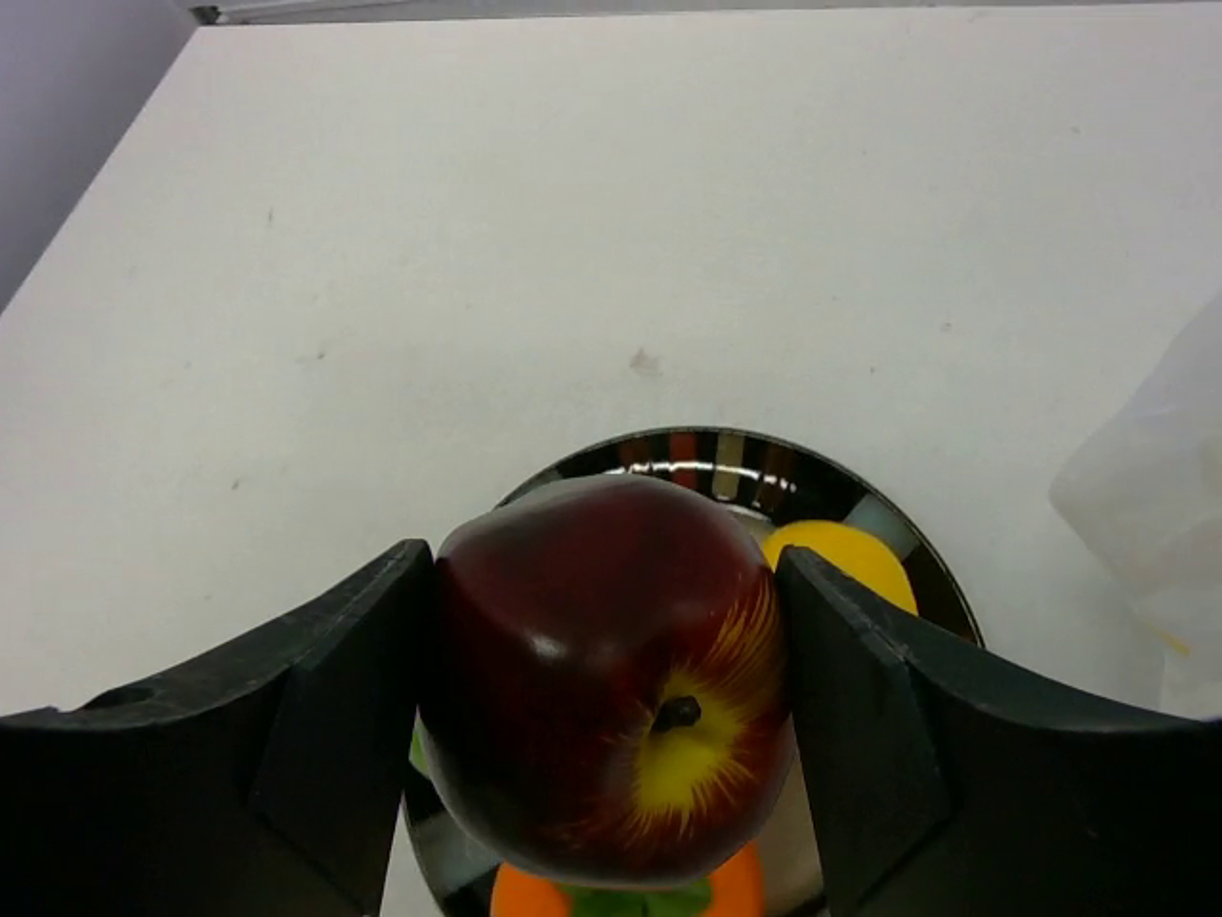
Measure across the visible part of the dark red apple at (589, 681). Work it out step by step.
Actual span ≈ 5.8 cm
Opposite edges: (424, 681), (783, 681)
Span in the image = 783 − 424 = 359 px
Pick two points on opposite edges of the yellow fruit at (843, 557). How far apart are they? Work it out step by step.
Actual span ≈ 4.5 cm
Opposite edges: (771, 534), (907, 579)
Span in the image = √((907 − 771)² + (579 − 534)²) = 143 px
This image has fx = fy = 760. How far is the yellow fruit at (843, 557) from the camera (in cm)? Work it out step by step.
Distance = focal length × actual span ÷ span in the image = 760 × 4.5 ÷ 143 = 23.9 cm
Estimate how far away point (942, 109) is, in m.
0.383
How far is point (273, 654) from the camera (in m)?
0.089
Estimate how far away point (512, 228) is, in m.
0.426
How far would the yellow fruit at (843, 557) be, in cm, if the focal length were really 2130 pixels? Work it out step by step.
Distance = focal length × actual span ÷ span in the image = 2130 × 4.5 ÷ 143 = 67.0 cm
